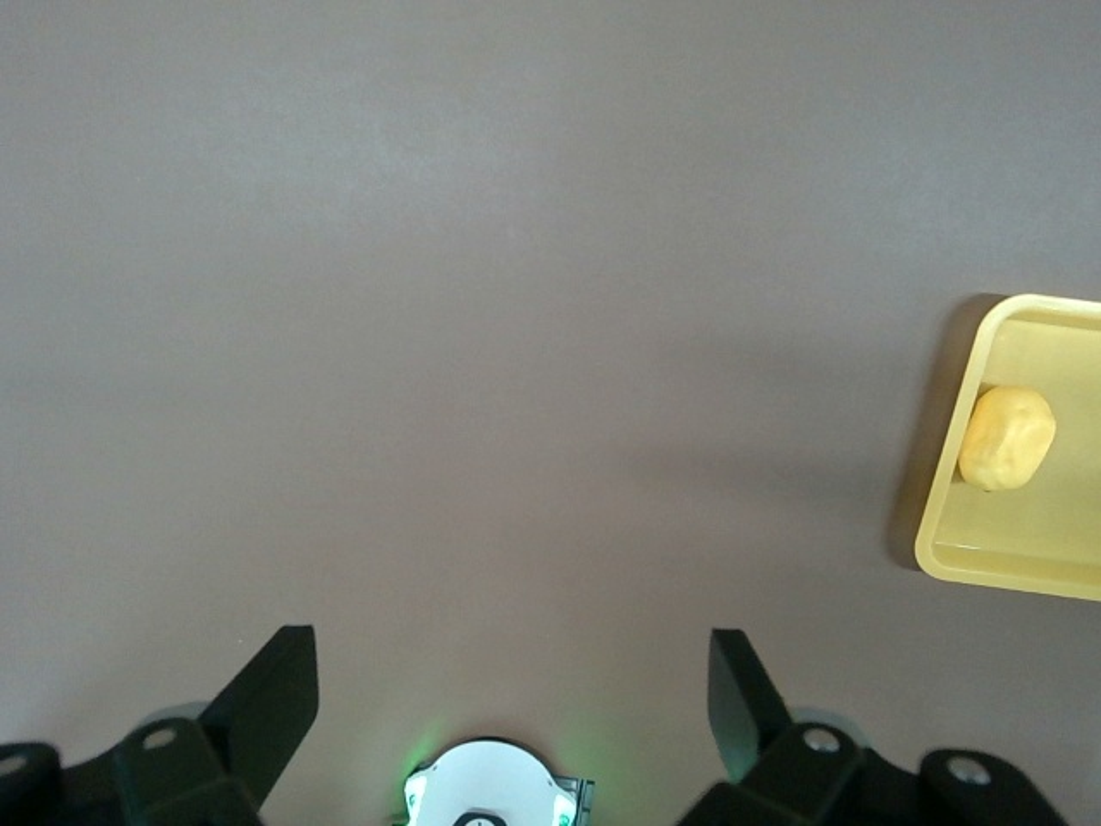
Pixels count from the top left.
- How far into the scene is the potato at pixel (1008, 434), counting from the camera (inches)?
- About 21.3 inches.
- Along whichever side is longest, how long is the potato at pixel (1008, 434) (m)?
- 0.088 meters, roughly.
